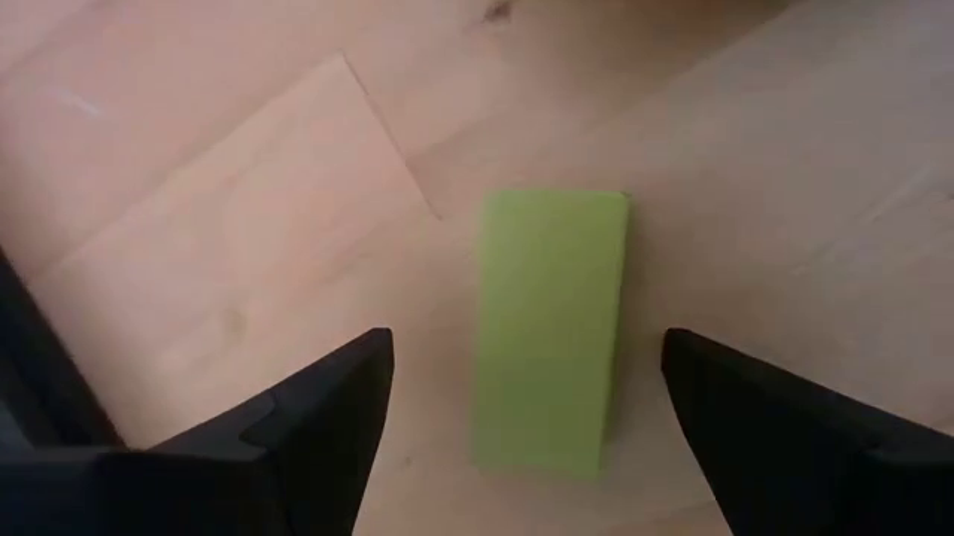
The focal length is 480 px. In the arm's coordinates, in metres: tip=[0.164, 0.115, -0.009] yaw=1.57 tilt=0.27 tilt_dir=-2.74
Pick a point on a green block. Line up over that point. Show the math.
Green block: at (550, 328)
Going straight down, the gripper lands at: (525, 356)
Gap right in the image ≈ 0.006 m
Gap up in the image ≈ 0.008 m
Image right, in the arm's axes = (cos(yaw), sin(yaw)) = (cos(1.57), sin(1.57)) = (0.001, 1.000)
Image up, in the arm's axes = (-sin(yaw), cos(yaw)) = (-1.000, 0.001)
Move = gap right × image right + gap up × image up = 0.006 × (0.001, 1.000) + 0.008 × (-1.000, 0.001) = (-0.008, 0.006) m
New position = tip + move = (0.164, 0.115) + (-0.008, 0.006) = (0.156, 0.121) m
Length of the move = √((-0.008)² + 0.006²) = 0.010 m
Lined up before the move (within 0.02 m)? 0.010 < 0.02, so yes
